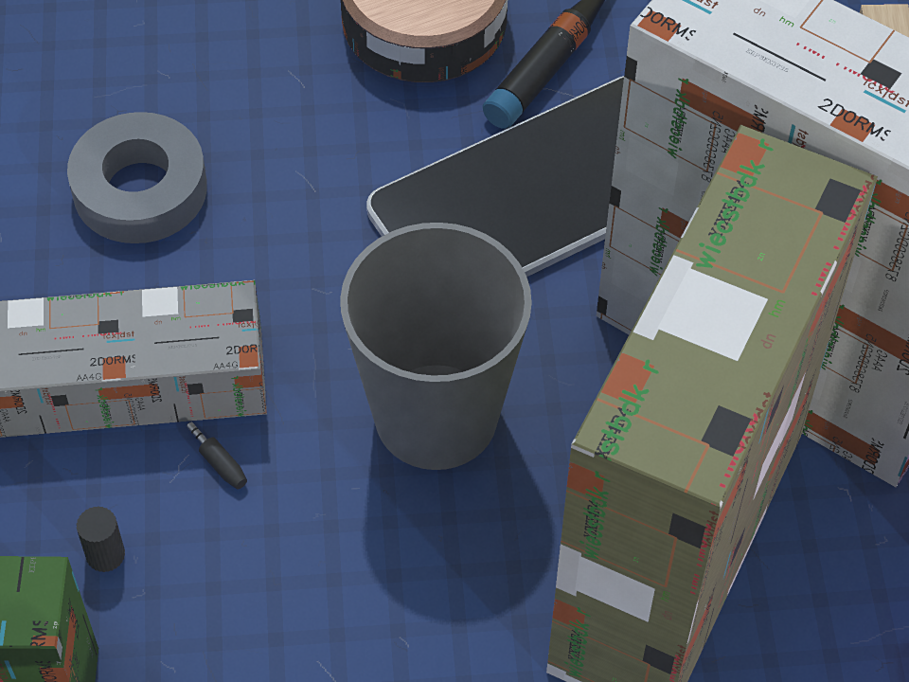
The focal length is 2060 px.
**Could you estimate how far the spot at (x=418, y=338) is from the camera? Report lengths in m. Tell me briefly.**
From where the picture was taken, the spot at (x=418, y=338) is about 0.932 m away.

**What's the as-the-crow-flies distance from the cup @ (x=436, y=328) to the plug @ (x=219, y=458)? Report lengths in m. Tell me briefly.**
The segment joining the cup @ (x=436, y=328) and the plug @ (x=219, y=458) has a length of 0.113 m.

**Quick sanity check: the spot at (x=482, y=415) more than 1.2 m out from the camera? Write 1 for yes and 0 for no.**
0

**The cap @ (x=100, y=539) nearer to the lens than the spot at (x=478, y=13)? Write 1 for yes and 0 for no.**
1

